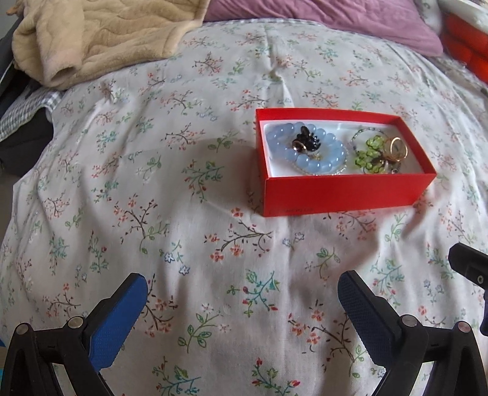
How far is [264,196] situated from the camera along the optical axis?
0.176 metres

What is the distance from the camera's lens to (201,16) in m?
0.449

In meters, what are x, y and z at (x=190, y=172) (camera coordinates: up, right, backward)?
(0.035, -0.058, -0.231)

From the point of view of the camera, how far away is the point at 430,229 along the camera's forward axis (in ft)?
0.592

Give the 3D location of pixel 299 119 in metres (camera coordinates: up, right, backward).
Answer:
(0.089, 0.058, -0.215)

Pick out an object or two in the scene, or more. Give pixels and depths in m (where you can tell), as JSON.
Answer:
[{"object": "shallow red cardboard box", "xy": [341, 189], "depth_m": 0.172}, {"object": "pale blue beaded bracelet", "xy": [308, 162]}, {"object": "green beaded flower ornament", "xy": [370, 154], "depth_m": 0.188}]

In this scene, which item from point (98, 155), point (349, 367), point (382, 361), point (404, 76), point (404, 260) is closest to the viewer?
point (382, 361)

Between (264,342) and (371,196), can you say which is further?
(371,196)

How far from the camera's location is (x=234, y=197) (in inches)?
8.35

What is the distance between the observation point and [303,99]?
0.293 meters

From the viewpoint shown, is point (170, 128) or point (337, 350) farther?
point (170, 128)

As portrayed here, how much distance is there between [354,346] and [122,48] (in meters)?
0.675

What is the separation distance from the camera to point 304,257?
186 mm

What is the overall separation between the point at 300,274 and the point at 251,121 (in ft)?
0.622

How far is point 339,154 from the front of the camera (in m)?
0.193

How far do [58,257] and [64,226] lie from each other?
1.77 inches

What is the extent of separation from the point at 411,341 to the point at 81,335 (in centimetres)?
11.3

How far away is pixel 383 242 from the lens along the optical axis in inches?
7.24
